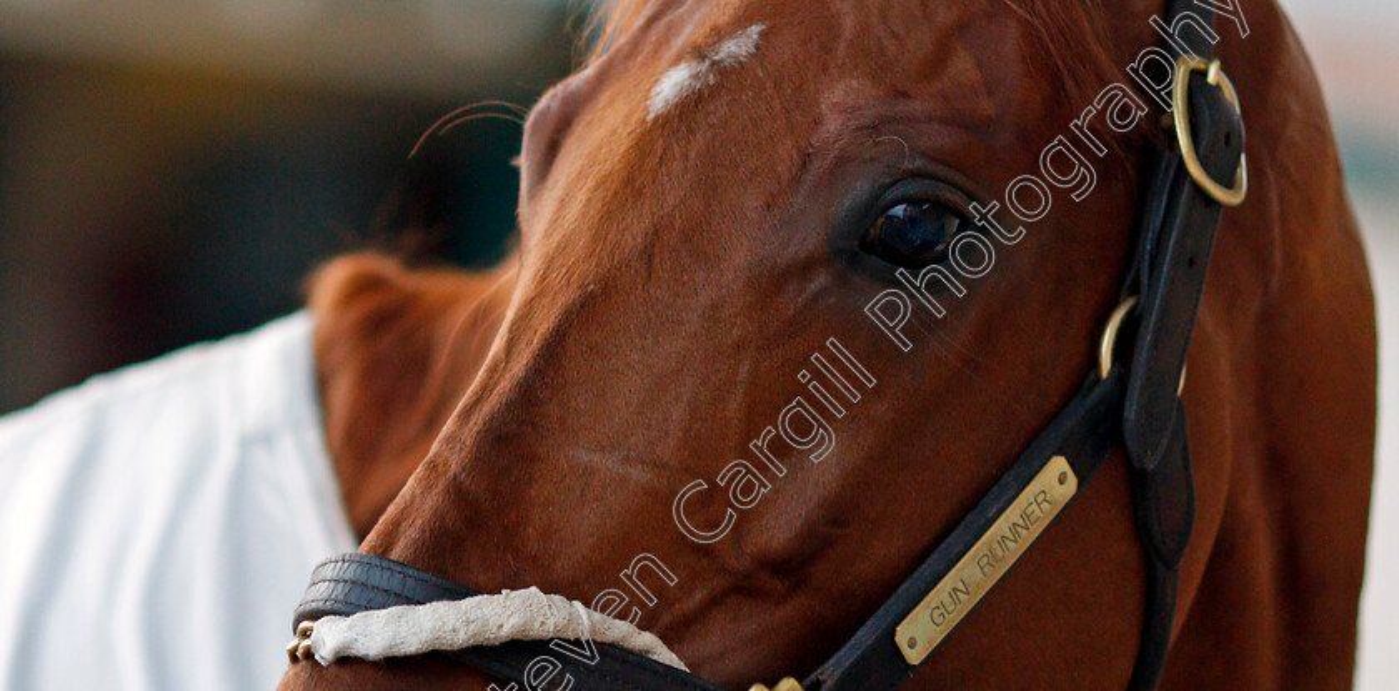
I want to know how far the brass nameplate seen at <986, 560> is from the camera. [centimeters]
Approx. 58.1 cm
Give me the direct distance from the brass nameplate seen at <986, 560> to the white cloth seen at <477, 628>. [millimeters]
Approx. 218 mm
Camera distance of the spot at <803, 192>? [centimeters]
Approx. 56.1 cm
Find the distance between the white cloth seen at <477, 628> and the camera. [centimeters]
Approx. 51.8 cm
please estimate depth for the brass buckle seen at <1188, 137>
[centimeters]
Approx. 60.4 cm
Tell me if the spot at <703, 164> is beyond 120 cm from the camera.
No
